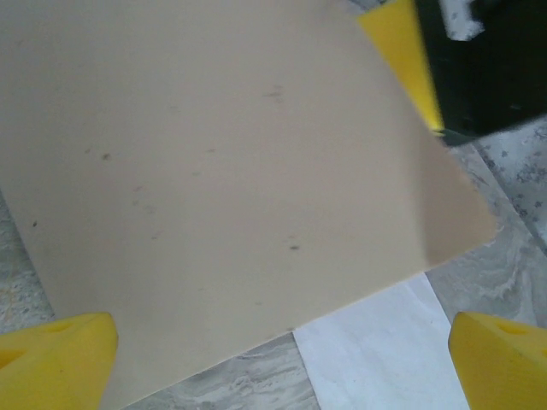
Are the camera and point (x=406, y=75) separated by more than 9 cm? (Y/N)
Y

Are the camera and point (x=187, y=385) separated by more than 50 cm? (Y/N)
N

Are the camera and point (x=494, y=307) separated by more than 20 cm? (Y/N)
Y

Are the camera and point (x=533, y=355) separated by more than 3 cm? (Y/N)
Y

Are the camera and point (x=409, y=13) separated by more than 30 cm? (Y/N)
N

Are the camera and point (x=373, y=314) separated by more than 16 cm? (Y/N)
Y

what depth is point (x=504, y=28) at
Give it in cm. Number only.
12.4

